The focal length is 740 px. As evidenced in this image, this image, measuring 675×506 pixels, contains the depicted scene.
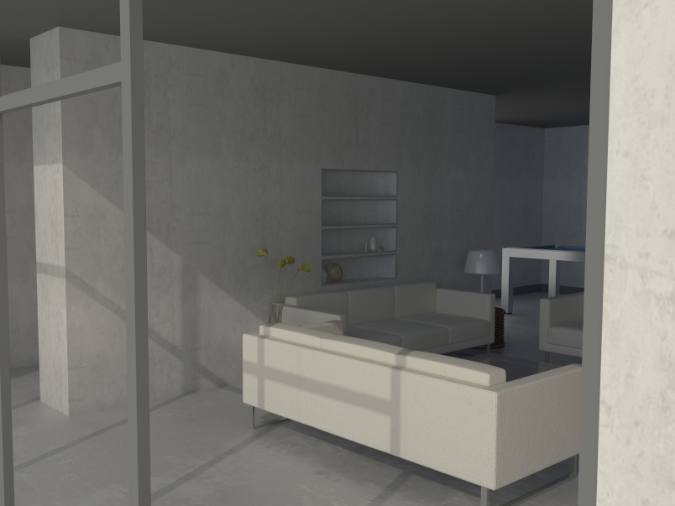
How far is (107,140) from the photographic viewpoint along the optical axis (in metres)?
4.92

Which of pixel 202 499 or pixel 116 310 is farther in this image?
pixel 116 310

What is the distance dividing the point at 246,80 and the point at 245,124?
0.33 metres

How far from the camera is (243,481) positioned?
3.74m

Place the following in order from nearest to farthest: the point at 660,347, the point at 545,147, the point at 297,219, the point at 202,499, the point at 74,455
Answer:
1. the point at 660,347
2. the point at 202,499
3. the point at 74,455
4. the point at 297,219
5. the point at 545,147

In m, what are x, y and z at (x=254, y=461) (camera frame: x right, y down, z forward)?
(-0.45, 1.13, 4.02)

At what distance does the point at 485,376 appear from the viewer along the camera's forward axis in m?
3.34

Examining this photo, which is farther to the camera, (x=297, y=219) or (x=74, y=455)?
(x=297, y=219)

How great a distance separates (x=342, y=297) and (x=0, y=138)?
3813mm

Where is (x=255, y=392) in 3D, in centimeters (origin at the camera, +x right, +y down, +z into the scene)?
(-50, 85, 452)

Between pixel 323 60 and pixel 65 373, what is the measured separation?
301 centimetres

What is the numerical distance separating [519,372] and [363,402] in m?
1.89

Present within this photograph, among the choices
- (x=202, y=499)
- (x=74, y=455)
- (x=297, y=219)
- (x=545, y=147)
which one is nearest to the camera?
(x=202, y=499)

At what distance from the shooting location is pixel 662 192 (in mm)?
880

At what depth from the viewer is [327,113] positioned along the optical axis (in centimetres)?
623

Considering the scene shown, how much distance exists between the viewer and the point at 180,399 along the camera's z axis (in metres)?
5.25

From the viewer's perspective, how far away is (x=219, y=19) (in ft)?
14.7

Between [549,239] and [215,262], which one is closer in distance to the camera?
[215,262]

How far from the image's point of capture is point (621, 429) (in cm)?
93

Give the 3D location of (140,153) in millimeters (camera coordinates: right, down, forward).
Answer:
(-494, -248, 1860)

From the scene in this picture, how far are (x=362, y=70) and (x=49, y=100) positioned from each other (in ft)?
14.1

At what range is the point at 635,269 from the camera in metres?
0.91

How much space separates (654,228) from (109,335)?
458cm
